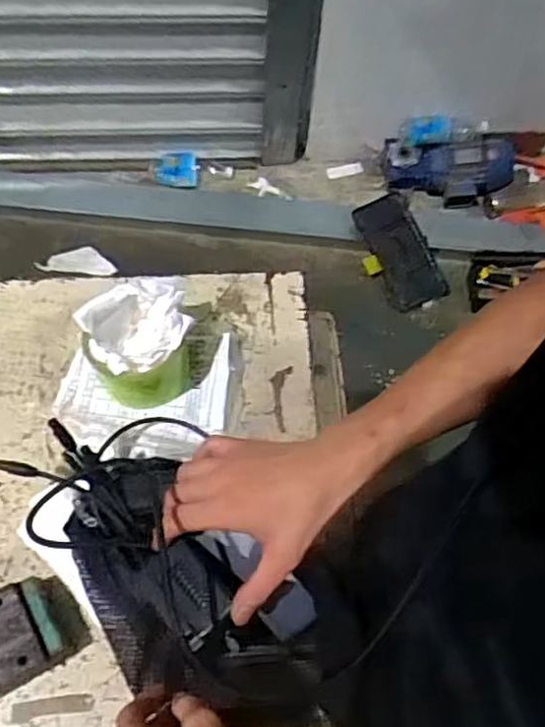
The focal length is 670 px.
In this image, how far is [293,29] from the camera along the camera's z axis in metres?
1.634

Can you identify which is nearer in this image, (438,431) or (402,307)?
(438,431)

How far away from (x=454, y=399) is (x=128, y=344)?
30.0 cm

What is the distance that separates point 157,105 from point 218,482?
58.35 inches

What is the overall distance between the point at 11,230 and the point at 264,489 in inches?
62.00

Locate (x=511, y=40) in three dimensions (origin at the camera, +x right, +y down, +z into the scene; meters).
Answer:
(0.570, -0.770, 1.640)

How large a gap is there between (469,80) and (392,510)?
1.487 metres

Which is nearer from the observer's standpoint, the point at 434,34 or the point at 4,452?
the point at 4,452

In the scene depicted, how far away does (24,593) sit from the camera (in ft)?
1.770

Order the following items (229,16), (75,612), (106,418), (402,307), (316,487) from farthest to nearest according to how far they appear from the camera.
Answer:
(402,307) → (229,16) → (106,418) → (75,612) → (316,487)

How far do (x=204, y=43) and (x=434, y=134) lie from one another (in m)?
0.627

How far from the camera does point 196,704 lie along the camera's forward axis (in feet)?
1.383

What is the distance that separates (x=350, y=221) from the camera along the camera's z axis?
1.760 meters

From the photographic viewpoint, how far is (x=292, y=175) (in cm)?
189.4

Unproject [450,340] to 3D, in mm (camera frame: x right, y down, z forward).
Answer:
(131, -16, 496)

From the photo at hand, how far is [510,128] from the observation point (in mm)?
1806

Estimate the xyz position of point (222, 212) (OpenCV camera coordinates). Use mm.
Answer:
(-132, -400, 1789)

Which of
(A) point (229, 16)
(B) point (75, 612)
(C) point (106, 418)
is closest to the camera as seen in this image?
(B) point (75, 612)

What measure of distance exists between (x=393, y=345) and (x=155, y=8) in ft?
3.152

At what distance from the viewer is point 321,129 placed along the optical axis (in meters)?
1.780

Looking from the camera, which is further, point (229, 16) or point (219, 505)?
point (229, 16)

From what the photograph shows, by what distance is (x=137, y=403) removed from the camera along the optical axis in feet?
2.140

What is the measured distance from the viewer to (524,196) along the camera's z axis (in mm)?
1776
